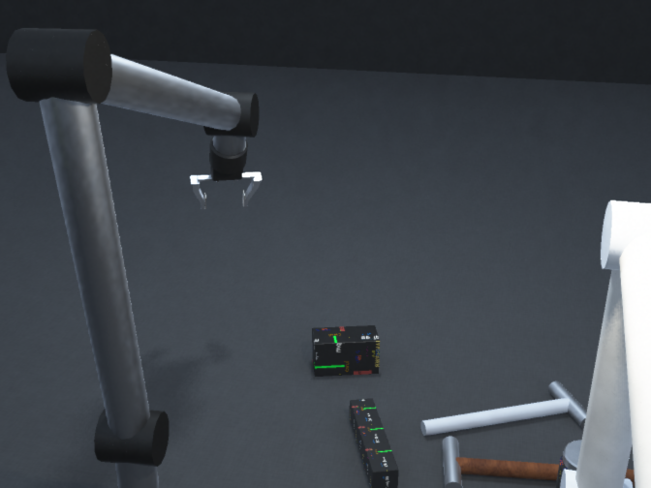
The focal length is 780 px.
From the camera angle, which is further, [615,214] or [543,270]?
[543,270]

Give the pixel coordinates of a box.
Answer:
[373,444]

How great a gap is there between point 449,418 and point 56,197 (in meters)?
1.54

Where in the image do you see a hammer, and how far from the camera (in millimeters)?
(511, 413), 1337 millimeters

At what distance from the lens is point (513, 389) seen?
1.44 meters

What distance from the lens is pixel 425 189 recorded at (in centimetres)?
244.5

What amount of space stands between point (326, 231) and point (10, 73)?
142.3 centimetres

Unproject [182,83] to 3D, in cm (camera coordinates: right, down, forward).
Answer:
(-18.7, -20.9, 101.3)

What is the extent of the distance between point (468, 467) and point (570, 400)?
0.27m

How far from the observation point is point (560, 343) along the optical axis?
1.59 meters

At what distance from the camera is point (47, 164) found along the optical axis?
2665mm

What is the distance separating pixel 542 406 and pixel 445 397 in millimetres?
171

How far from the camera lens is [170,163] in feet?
8.79

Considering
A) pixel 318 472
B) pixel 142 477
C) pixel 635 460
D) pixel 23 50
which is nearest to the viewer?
pixel 635 460

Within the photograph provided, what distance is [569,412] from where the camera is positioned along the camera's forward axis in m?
1.36

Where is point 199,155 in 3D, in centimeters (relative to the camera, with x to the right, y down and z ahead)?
(-45.1, -31.6, 276.3)

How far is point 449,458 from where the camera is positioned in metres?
1.22

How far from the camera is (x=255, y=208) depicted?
7.496 ft

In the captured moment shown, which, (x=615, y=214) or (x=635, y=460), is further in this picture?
(x=615, y=214)
